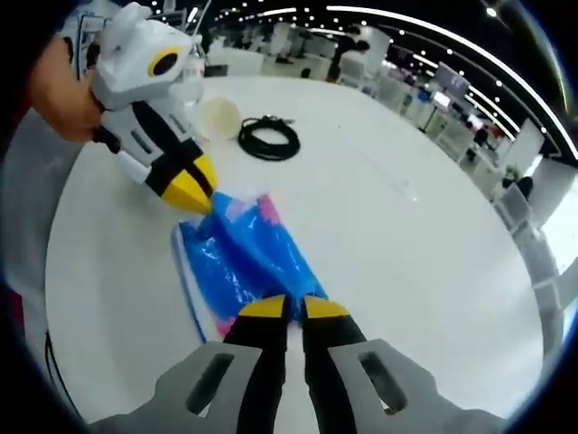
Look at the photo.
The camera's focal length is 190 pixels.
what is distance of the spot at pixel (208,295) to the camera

132 millimeters

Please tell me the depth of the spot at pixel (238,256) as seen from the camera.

146 millimeters

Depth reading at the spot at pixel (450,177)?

443 millimeters

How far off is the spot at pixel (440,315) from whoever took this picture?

158 millimeters

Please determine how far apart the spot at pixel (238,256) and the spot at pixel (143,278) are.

97 millimeters

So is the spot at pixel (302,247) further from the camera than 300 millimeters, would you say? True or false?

false

